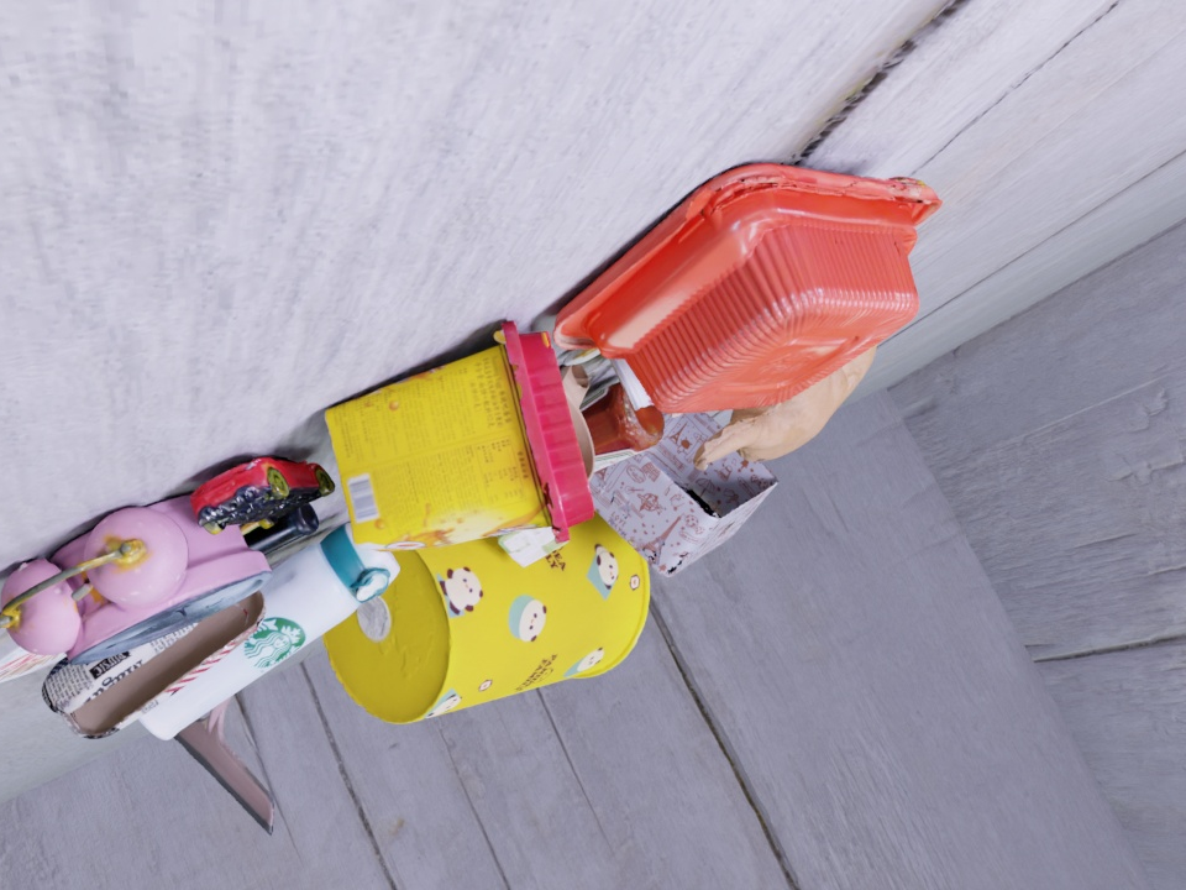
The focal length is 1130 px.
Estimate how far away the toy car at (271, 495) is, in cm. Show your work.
Edges: (198, 522), (327, 471)
Real size across the view ≈ 7.7 cm
Size in the image = √((327 − 198)² + (522 − 471)²) = 139 px
Distance = focal length × real size ÷ size in the image = 1130 × 7.7 ÷ 139 = 62.6 cm
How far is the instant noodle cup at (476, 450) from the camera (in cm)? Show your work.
Edges: (331, 445), (590, 445)
Real size across the view ≈ 14.0 cm
Size in the image = 590 − 331 = 259 px
Distance = focal length × real size ÷ size in the image = 1130 × 14.0 ÷ 259 = 61.1 cm
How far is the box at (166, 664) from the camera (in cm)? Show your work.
Edges: (43, 697), (262, 616)
Real size across the view ≈ 16.8 cm
Size in the image = √((262 − 43)² + (697 − 616)²) = 233 px
Distance = focal length × real size ÷ size in the image = 1130 × 16.8 ÷ 233 = 81.5 cm
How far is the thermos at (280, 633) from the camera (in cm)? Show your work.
Edges: (141, 724), (385, 550)
Real size across the view ≈ 23.5 cm
Size in the image = √((385 − 141)² + (724 − 550)²) = 300 px
Distance = focal length × real size ÷ size in the image = 1130 × 23.5 ÷ 300 = 88.5 cm
